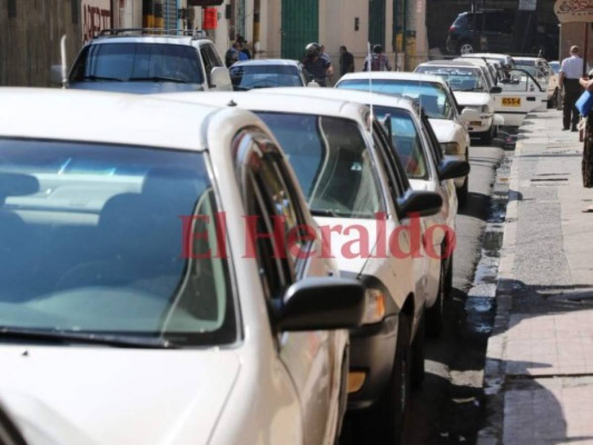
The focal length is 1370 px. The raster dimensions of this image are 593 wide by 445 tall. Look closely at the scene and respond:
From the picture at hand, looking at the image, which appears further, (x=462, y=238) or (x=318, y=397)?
(x=462, y=238)

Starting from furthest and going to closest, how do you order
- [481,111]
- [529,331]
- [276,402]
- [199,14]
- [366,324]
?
[199,14] → [481,111] → [529,331] → [366,324] → [276,402]

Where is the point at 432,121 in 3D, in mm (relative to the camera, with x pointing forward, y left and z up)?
(17375, -1722, 1285)

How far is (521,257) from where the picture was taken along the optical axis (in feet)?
42.2

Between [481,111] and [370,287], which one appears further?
[481,111]

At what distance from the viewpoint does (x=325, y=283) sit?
3902mm

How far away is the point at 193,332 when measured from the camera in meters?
3.84

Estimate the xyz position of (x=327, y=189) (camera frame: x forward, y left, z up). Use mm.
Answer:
(7461, -170, 182)

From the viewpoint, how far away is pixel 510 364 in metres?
8.55

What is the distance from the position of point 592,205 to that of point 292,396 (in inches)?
501

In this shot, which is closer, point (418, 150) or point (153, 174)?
point (153, 174)

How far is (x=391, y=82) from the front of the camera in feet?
58.9

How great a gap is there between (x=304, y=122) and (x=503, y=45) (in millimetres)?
60797

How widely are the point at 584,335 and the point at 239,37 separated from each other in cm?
2936

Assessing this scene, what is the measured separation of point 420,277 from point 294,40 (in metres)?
44.8

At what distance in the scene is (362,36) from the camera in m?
55.4

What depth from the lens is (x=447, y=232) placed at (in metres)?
9.68

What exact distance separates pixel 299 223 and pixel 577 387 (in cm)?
340

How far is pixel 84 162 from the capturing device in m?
4.34

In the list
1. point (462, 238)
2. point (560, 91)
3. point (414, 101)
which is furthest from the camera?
point (560, 91)

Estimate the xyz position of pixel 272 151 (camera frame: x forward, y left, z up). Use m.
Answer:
(4.96, 0.09, 0.26)

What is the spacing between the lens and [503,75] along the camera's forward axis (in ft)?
124

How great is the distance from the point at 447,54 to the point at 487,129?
135ft
